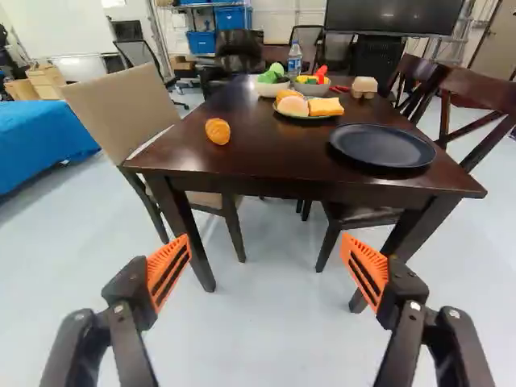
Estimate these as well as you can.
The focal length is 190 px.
**Not the length, the width: how wide is the pale block?**
Approximately 10.6 cm

**Not the length, the width: how wide is the golden-brown croissant?**
Approximately 6.8 cm

**Tell me the distance from the viewpoint to the empty dark plate.**
Approximately 50.6 cm

**Compare the depth of the pale block and the dark table; which is closer to the camera?**
The dark table

**the depth at the golden-brown croissant?**
Approximately 51.4 cm

